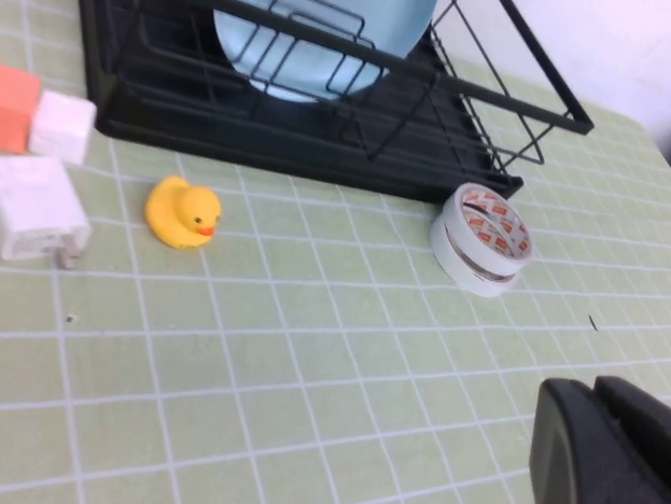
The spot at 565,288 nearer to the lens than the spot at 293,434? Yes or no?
No

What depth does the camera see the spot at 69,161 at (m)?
0.417

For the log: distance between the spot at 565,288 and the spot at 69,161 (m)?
0.492

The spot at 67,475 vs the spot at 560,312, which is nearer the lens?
spot at 67,475

